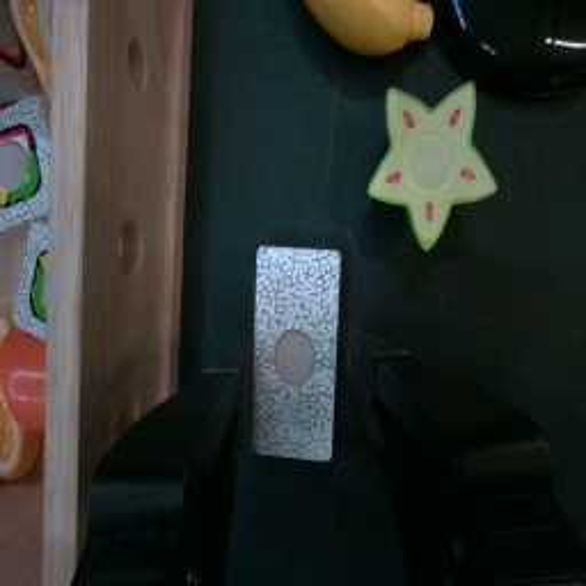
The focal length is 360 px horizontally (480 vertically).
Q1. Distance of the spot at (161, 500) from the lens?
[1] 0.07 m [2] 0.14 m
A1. 1

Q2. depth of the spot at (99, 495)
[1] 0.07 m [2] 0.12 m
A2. 1

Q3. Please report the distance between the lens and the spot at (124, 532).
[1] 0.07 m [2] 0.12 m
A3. 1

